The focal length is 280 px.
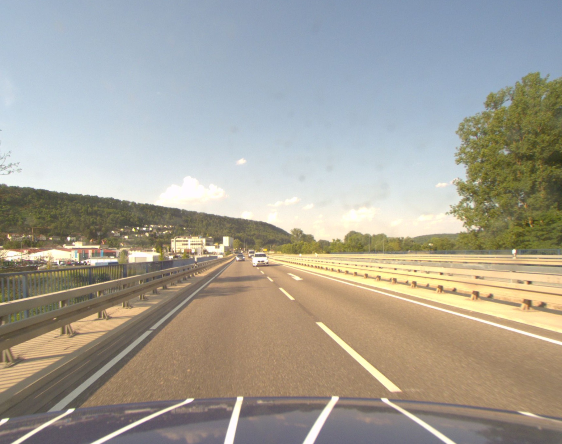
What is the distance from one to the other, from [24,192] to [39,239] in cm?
310

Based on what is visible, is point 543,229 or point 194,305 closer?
point 194,305

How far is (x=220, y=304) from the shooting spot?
28.7 ft

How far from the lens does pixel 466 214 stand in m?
65.0

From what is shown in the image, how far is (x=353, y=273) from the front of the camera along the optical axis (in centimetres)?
1751

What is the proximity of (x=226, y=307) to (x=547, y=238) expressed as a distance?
5613 cm

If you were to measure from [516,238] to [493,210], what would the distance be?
21.6 ft

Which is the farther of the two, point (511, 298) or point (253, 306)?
point (253, 306)

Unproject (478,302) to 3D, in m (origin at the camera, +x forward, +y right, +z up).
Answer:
(7.98, 5.05, -2.17)

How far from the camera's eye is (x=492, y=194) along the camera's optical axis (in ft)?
195

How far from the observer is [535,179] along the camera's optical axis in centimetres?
5681

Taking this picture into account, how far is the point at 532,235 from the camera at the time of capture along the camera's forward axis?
170 feet

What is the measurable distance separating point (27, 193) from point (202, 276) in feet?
39.7

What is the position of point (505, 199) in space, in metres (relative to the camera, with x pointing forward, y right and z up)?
(55.73, 37.82, 3.21)

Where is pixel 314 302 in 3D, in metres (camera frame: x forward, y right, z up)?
(8.58, 0.94, -2.48)

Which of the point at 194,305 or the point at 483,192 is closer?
the point at 194,305

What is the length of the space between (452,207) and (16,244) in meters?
76.3

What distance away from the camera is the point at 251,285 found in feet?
43.7

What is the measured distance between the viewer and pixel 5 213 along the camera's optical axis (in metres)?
14.8

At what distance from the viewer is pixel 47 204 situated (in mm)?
16862

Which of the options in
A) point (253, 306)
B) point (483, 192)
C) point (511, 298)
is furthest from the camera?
point (483, 192)

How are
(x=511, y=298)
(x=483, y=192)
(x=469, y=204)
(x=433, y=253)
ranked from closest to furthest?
(x=511, y=298) → (x=433, y=253) → (x=483, y=192) → (x=469, y=204)

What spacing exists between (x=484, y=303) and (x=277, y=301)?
17.7 ft
